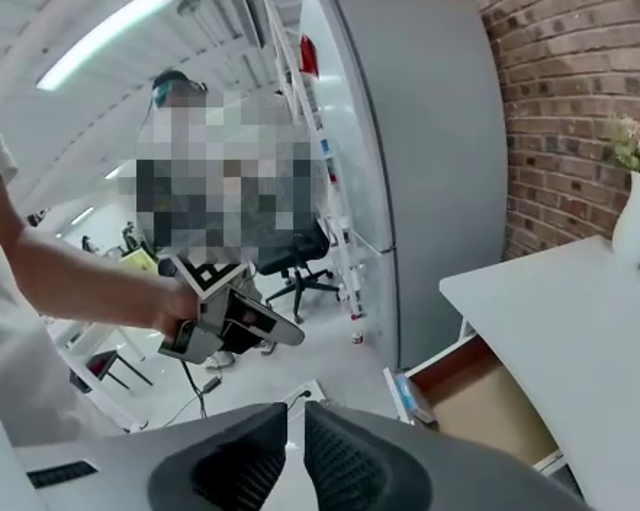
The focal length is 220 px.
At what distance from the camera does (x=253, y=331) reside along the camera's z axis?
0.258 m

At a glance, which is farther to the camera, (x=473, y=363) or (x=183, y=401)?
(x=183, y=401)

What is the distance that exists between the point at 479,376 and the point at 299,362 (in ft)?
3.557

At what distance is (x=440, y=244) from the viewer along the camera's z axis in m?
0.796

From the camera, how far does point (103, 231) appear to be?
2.441 meters

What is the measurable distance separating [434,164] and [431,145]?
0.201 feet

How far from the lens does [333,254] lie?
244.4cm

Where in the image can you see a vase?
(632,218)

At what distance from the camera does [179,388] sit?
1265 mm

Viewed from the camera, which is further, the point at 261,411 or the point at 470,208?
the point at 470,208

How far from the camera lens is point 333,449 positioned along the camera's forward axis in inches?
2.79

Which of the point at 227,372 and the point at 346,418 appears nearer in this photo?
the point at 346,418

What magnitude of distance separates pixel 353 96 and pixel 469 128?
0.414 metres

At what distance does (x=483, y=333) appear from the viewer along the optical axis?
0.296 metres

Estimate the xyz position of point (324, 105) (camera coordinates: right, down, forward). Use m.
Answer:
(0.031, -0.650, 0.884)

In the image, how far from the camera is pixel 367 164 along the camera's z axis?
66.9 centimetres

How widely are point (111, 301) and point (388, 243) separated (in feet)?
2.487

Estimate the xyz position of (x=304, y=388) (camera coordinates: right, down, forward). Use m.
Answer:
(-0.076, 0.732, 1.075)
